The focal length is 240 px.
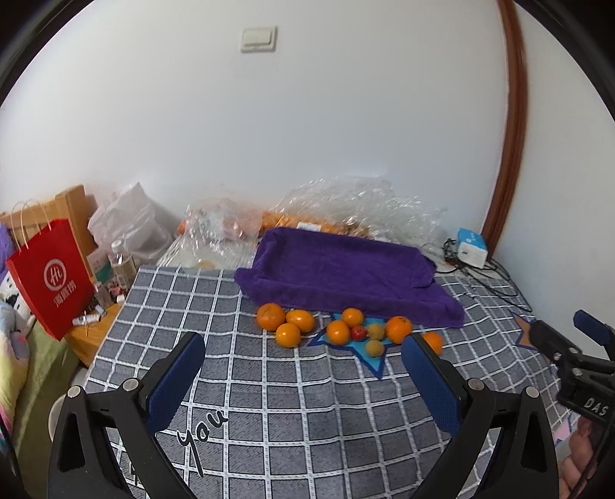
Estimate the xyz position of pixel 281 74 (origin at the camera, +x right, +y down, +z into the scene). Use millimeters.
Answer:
(-55, -479, 443)

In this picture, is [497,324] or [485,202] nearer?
[497,324]

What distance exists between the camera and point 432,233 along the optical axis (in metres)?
0.587

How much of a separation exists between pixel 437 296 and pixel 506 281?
363 millimetres

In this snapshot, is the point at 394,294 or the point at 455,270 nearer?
the point at 394,294

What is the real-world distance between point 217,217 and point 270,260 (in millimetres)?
169

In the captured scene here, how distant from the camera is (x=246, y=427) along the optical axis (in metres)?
0.204

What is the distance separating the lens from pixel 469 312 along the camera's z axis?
38.1 centimetres

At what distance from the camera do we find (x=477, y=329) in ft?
1.129

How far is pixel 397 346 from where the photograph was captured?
12.69 inches

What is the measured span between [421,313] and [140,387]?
385mm

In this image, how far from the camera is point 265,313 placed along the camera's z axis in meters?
0.323

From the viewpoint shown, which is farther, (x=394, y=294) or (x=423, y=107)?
(x=423, y=107)

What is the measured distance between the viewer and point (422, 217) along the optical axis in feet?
1.875

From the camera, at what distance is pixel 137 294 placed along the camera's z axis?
1.113 ft

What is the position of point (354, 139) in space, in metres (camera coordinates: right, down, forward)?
(0.131, -0.329, 0.542)

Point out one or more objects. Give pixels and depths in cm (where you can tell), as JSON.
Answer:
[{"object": "purple towel-lined tray", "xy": [346, 269], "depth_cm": 47.2}, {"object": "small red fruit", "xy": [358, 333], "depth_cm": 32.0}, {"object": "red paper bag", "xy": [50, 276]}]

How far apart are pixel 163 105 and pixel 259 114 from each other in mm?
288
